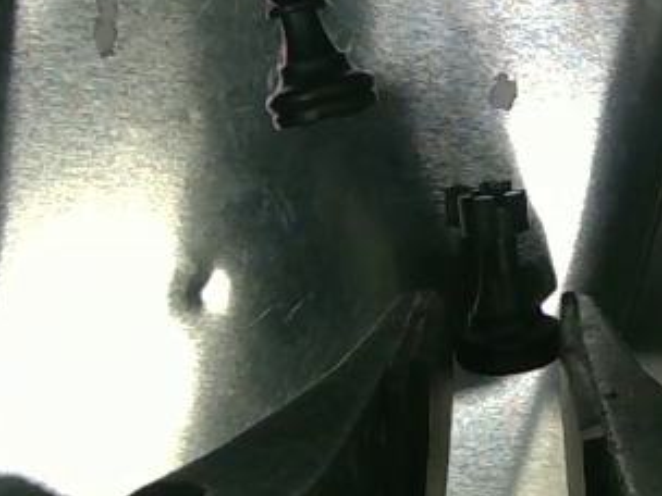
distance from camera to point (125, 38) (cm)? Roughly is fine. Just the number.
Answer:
14
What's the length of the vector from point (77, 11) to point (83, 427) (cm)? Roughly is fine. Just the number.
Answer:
7
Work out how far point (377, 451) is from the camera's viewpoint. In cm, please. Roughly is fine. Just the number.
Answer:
9
